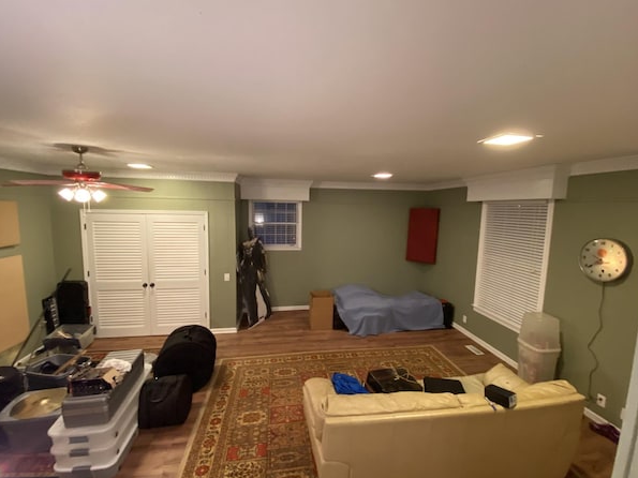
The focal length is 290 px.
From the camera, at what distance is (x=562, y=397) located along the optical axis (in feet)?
6.89

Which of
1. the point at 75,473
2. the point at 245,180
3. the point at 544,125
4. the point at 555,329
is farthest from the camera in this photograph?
the point at 245,180

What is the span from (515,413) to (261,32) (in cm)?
264

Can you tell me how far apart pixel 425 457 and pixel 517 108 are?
7.26ft

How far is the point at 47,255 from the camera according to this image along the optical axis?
4302mm

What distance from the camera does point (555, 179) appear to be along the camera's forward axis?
322cm

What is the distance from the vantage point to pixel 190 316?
483 cm

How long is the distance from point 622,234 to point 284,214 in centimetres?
490

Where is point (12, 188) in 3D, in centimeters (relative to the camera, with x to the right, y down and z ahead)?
(-386, -64, 371)

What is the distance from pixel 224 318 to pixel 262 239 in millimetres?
1771

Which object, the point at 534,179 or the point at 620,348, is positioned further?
the point at 534,179

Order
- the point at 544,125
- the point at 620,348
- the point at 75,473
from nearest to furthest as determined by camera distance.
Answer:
the point at 544,125 < the point at 75,473 < the point at 620,348

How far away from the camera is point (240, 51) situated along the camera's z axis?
1.02m

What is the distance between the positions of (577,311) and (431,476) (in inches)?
99.3

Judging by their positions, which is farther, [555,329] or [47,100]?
[555,329]

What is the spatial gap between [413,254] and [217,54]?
18.6 feet

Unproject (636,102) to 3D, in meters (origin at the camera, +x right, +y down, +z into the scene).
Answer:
(1.52, -0.65, 1.38)

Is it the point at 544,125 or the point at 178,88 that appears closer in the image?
the point at 178,88

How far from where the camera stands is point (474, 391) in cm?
277

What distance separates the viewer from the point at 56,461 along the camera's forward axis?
2341 mm

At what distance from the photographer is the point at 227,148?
2.63 metres

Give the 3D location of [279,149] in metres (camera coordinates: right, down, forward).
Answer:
(-0.36, -0.81, 2.64)

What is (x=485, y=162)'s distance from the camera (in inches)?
125
